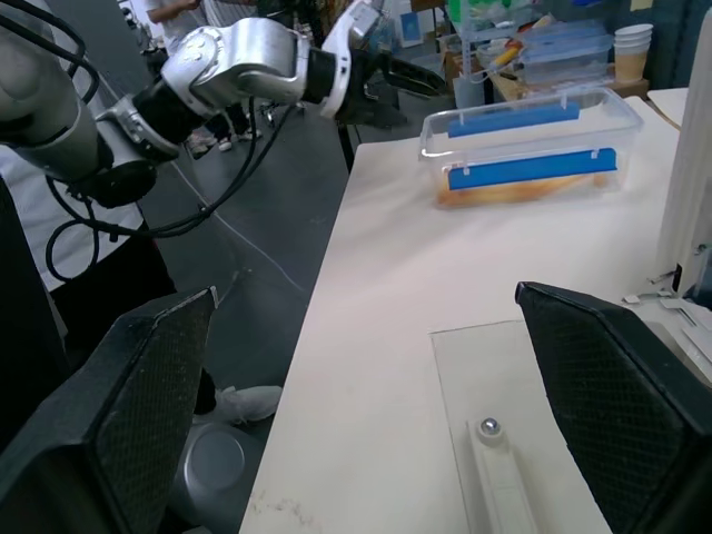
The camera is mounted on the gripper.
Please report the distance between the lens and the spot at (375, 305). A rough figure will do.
Close to 35 centimetres.
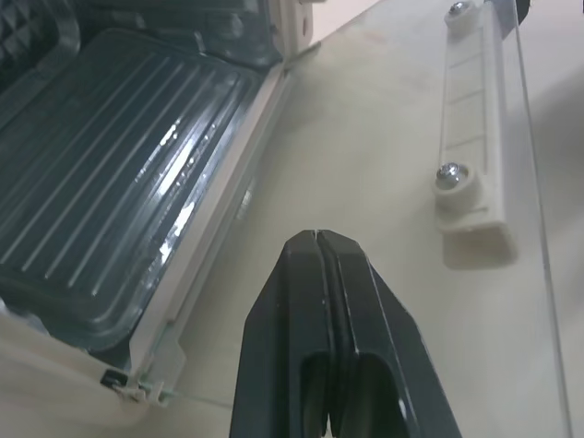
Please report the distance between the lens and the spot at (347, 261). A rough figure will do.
Close to 7 centimetres.
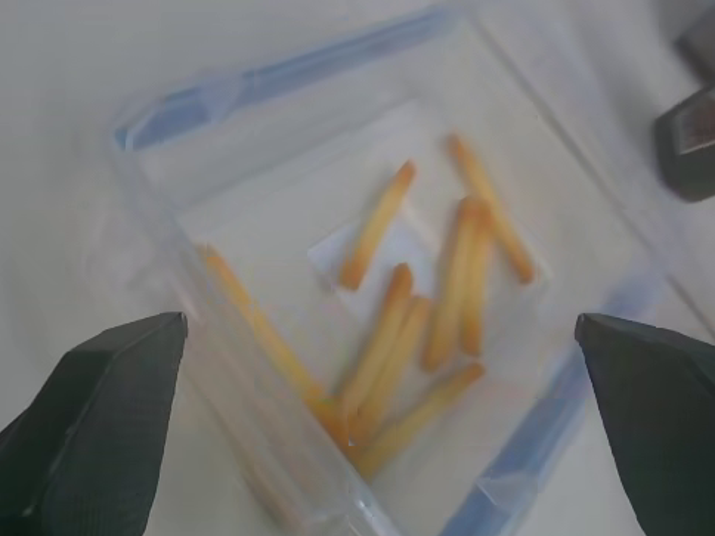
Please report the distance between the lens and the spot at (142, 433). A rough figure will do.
Close to 8 centimetres.
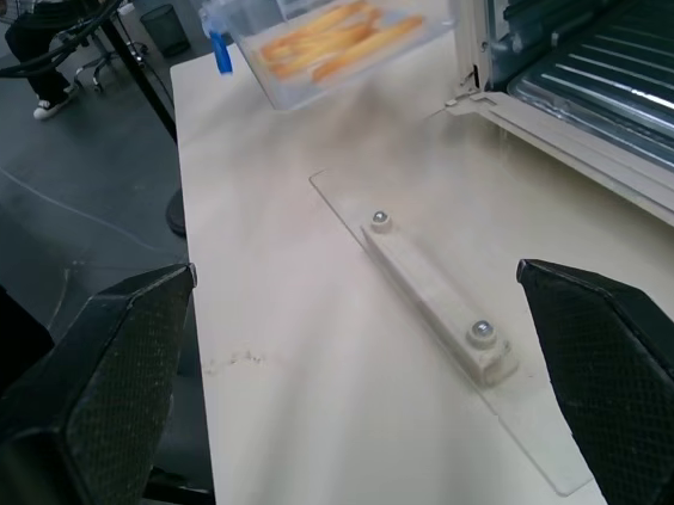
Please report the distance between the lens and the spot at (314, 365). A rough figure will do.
Close to 26 centimetres.
